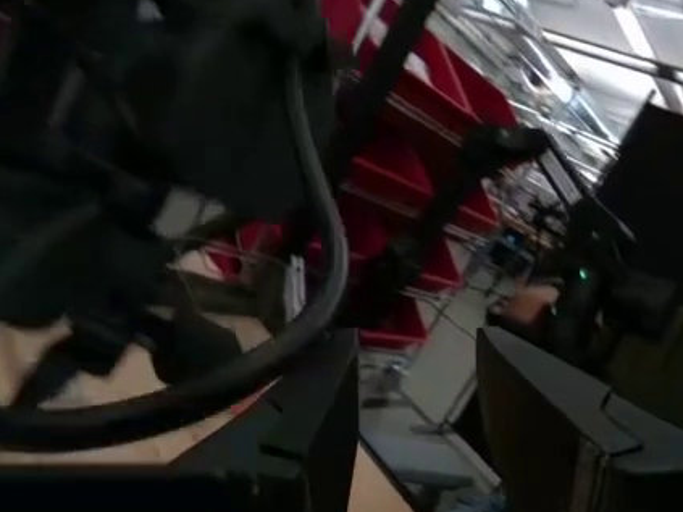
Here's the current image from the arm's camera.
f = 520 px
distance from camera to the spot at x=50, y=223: 6.8 in
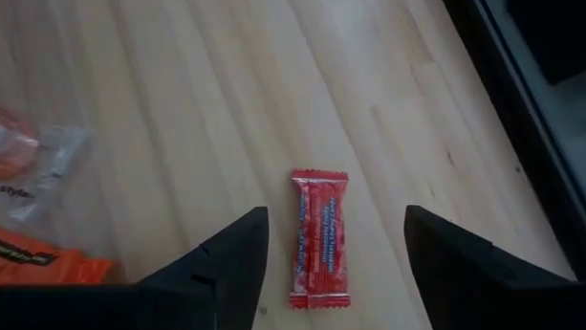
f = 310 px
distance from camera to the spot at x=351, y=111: 6.9 in
